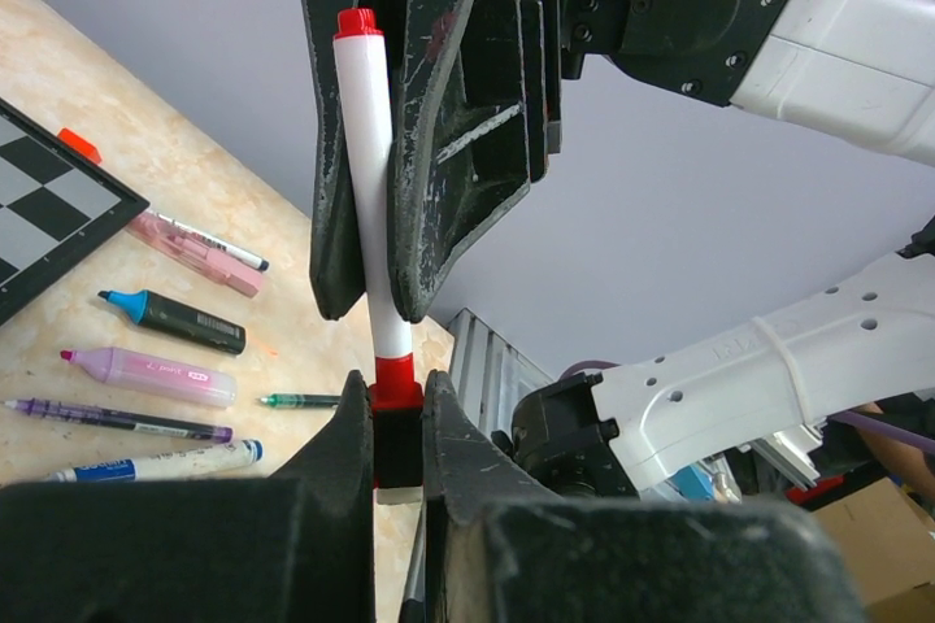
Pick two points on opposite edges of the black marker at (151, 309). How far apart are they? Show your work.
Actual span ≈ 9.7 cm
Opposite edges: (101, 291), (244, 345)
Span in the image = √((244 - 101)² + (345 - 291)²) = 153 px
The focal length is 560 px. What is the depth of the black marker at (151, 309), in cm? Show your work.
Depth = focal length × actual span / span in the image = 560 × 9.7 / 153 = 35.5 cm
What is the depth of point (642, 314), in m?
0.67
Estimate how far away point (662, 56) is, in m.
0.21
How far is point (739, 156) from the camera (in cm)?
56.4
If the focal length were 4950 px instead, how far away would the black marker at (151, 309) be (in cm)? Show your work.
Depth = focal length × actual span / span in the image = 4950 × 9.7 / 153 = 313.8 cm
